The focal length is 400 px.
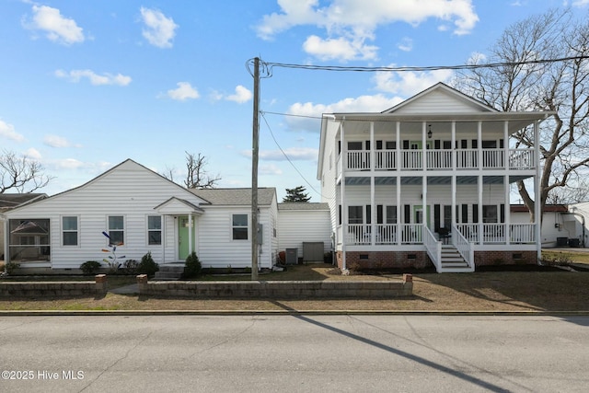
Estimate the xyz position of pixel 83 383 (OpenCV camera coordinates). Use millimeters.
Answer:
(-2794, 2472, 5324)

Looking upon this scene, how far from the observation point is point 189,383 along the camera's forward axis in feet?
17.4

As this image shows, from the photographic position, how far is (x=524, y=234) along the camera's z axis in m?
17.8

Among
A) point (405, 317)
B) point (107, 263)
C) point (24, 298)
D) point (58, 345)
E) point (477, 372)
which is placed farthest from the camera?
point (107, 263)

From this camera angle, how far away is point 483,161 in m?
19.2

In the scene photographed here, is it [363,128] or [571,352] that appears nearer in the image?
[571,352]

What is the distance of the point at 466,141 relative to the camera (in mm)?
20797

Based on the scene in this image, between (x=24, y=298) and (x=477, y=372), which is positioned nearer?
(x=477, y=372)

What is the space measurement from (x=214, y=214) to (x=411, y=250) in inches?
353

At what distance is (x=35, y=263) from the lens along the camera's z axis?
18.4 metres

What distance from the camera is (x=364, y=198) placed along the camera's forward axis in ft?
68.5

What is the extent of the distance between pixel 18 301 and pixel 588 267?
21.3 meters

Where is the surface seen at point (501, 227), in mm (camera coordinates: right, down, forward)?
(9555, 1447, 18609)

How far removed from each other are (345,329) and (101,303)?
6.79 m

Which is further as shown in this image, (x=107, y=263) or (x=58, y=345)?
(x=107, y=263)

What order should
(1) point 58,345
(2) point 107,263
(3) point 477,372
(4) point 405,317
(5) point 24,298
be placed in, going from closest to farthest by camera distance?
(3) point 477,372, (1) point 58,345, (4) point 405,317, (5) point 24,298, (2) point 107,263

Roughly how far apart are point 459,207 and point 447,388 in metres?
17.0

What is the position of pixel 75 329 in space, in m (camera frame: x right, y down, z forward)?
(-4.57, 2.79, 8.41)

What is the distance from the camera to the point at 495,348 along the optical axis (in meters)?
6.93

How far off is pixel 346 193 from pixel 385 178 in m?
2.59

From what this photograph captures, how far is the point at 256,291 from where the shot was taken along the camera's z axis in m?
11.4

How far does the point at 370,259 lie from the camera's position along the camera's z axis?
17.9m

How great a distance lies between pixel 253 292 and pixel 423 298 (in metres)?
4.77
